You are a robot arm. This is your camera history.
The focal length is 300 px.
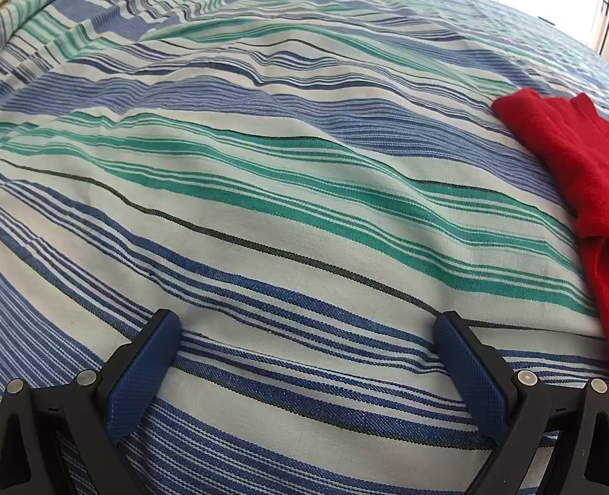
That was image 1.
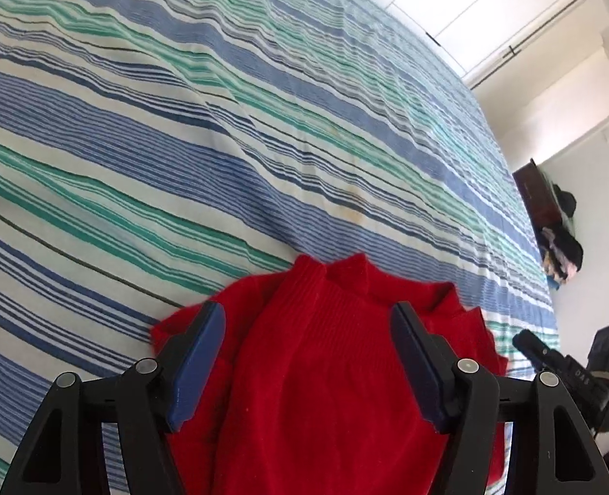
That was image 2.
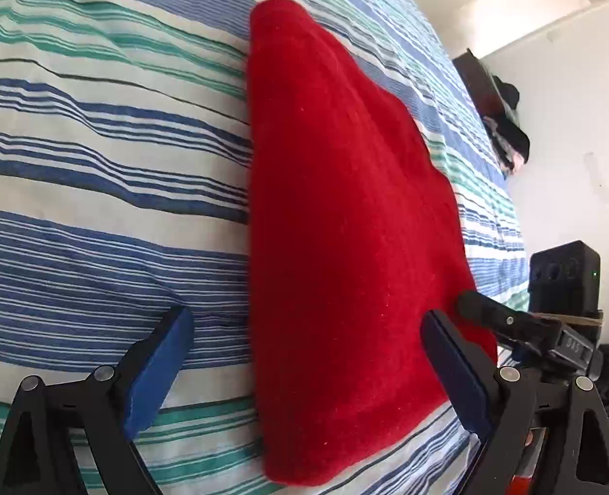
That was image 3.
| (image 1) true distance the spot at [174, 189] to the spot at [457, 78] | 24.6 centimeters |
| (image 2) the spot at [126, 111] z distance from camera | 18.8 centimeters |
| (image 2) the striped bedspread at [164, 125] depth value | 20.5 centimeters |
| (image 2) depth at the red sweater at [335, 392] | 18.8 centimeters |
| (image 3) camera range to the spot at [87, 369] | 7.4 centimeters |
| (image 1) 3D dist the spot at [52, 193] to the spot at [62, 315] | 8.3 centimeters |
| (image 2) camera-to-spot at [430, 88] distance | 67.9 centimeters |
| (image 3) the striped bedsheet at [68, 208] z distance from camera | 8.2 centimeters |
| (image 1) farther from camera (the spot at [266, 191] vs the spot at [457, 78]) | the spot at [457, 78] |
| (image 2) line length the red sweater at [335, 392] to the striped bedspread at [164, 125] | 23.6 centimeters |
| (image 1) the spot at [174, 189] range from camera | 12.0 centimeters |
